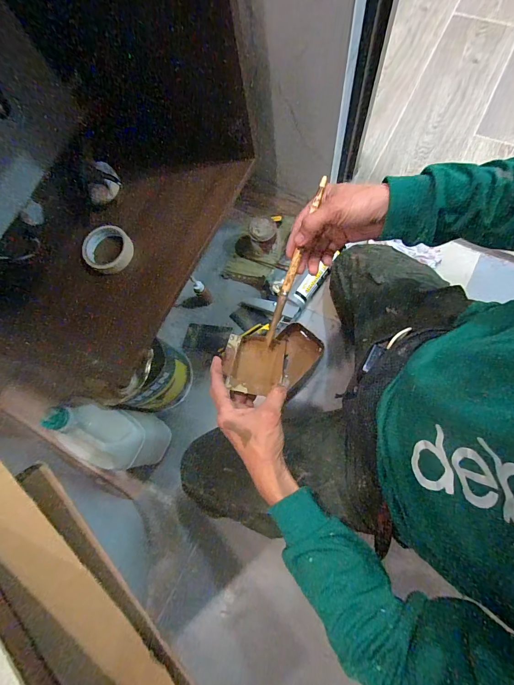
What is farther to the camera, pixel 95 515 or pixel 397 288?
pixel 95 515

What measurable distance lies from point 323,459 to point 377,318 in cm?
27.5

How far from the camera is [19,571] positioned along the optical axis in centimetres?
30.5

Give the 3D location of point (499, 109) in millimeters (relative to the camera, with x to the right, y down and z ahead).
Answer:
(696, -667, 951)

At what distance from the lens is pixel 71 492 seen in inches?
28.36

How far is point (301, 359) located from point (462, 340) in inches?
16.24

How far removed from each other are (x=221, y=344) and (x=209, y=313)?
86mm

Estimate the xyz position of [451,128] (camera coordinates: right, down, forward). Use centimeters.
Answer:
(54.6, -60.1, 93.0)

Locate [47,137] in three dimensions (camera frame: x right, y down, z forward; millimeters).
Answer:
(-383, -375, 606)

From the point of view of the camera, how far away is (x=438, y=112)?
941 mm

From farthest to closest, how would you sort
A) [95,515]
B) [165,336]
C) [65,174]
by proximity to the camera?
[165,336] → [95,515] → [65,174]

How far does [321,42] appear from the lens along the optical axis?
1.856ft

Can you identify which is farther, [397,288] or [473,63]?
[473,63]

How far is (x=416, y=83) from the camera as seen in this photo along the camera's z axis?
3.147ft

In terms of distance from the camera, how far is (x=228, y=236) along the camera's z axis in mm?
933

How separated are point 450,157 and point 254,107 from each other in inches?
23.87

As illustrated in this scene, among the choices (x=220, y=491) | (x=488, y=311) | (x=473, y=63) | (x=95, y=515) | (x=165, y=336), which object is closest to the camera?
(x=488, y=311)

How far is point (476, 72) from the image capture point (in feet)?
3.22

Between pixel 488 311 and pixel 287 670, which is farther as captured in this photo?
pixel 287 670

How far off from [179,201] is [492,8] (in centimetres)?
123.0

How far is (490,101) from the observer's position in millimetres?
953

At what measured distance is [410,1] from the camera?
105.7 cm

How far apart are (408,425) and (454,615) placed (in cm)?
17.9
